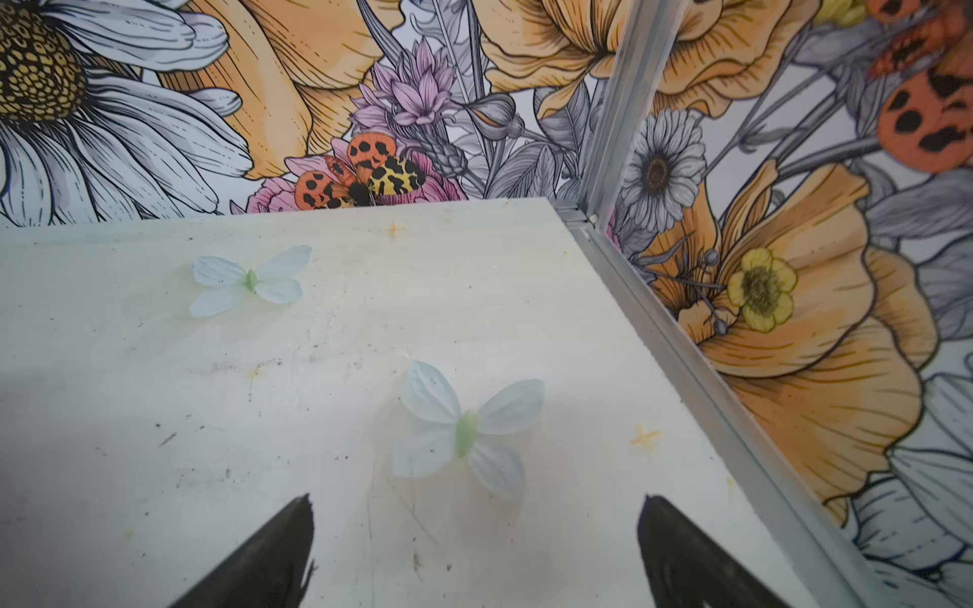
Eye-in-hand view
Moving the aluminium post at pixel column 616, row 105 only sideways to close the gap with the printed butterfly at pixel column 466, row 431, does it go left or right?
left
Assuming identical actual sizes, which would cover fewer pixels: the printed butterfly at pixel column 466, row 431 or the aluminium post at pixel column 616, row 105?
the aluminium post
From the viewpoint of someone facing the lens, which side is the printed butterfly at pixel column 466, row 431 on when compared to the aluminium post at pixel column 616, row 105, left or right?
right
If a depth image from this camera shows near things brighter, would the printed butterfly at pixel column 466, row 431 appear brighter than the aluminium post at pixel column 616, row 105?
yes
